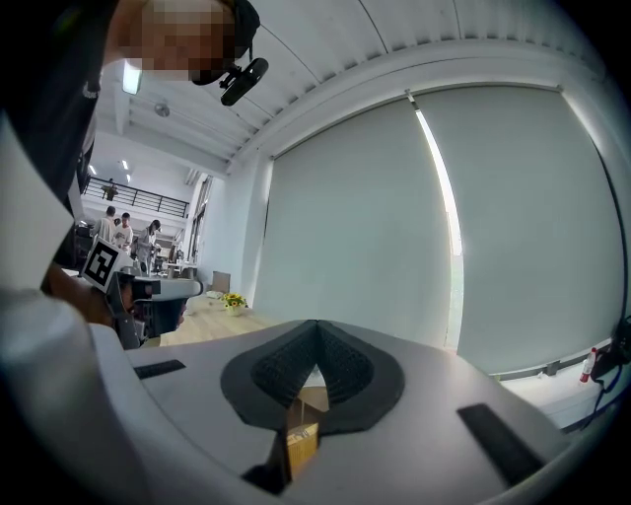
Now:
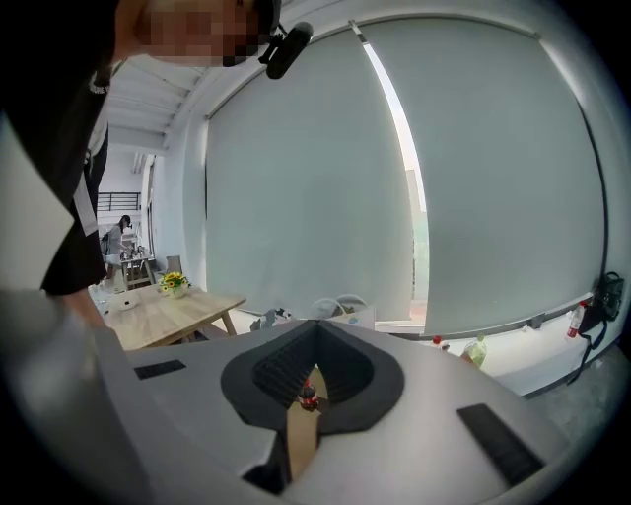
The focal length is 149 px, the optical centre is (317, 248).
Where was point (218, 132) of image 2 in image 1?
[282, 172]
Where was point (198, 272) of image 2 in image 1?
[248, 293]
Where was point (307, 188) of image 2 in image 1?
[365, 240]
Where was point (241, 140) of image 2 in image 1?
[304, 185]
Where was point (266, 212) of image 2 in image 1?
[326, 254]
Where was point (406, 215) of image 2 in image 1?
[444, 271]
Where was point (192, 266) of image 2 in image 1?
[245, 287]
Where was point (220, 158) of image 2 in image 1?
[282, 196]
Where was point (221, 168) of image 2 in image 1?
[283, 205]
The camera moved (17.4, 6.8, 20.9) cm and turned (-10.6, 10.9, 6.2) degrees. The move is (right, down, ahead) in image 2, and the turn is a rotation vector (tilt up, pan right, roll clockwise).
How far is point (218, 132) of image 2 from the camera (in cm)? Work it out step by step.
Match in image 1: (282, 172)
Lens distortion: too large to triangulate
Estimated depth ≈ 116.5 cm
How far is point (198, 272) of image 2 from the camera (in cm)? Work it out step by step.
Match in image 1: (248, 293)
Lens distortion: too large to triangulate
Estimated depth ≈ 123.2 cm
